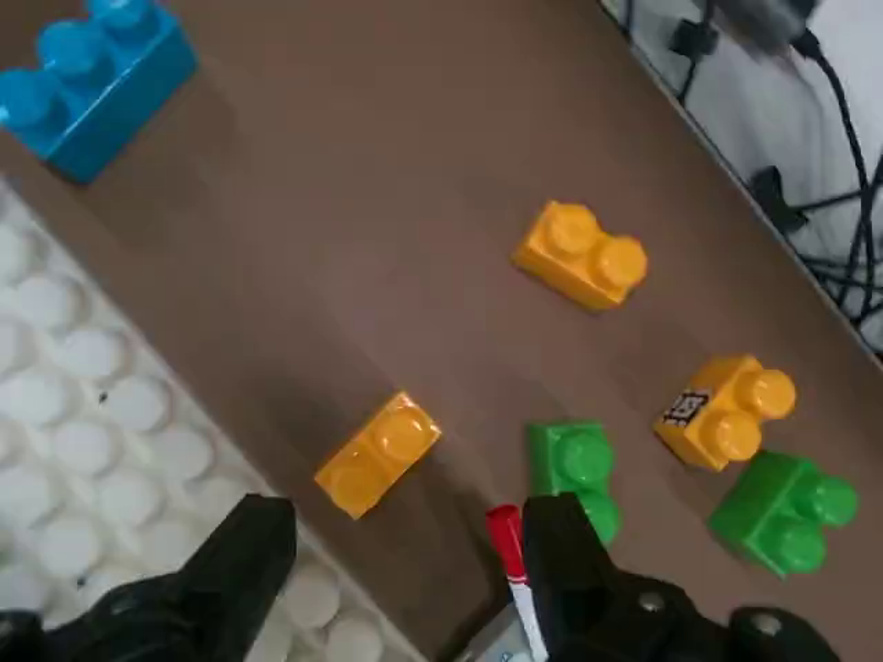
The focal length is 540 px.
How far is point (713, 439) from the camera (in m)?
0.286
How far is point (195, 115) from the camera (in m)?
0.302
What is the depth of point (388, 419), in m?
0.260
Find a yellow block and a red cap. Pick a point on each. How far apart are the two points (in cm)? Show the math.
Yellow block: pixel (377, 453), depth ~ 26.3 cm
Red cap: pixel (505, 535), depth ~ 25.7 cm
Offset across the image ~ 7.4 cm
Depth offset = 26.3 - 25.7 = 0.6 cm
Distance = sqrt(offset across the image**2 + depth offset**2) = sqrt(7.4**2 + 0.6**2) = 7.4 cm
